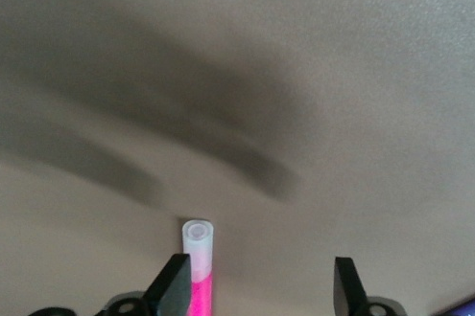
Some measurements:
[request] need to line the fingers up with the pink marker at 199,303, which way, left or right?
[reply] Hmm, left.
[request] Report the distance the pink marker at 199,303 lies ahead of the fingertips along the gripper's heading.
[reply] That'd be 5.6 cm.
